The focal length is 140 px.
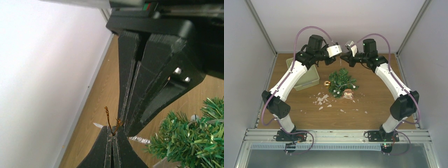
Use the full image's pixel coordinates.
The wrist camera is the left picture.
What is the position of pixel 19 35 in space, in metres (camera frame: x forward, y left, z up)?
(0.380, 0.257, 0.140)

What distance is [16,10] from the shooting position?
1.210ft

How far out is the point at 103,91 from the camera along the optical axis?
574 millimetres

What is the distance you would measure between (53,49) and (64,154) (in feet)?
1.254

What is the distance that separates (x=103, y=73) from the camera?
2.061 feet

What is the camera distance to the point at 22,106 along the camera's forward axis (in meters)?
0.402

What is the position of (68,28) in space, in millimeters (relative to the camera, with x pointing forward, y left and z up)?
(527, 165, 220)

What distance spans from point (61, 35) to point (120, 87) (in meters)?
0.475

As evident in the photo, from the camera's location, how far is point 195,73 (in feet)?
0.321

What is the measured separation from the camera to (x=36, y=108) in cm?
44.1

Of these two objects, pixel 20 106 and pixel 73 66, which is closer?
pixel 20 106

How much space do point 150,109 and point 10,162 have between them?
465mm

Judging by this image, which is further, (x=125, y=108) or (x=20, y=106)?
(x=20, y=106)

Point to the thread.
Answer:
(108, 119)

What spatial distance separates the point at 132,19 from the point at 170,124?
0.186m

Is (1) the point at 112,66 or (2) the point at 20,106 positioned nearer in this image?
(2) the point at 20,106

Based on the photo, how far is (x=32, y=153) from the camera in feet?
1.445

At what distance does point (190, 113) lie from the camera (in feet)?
1.296
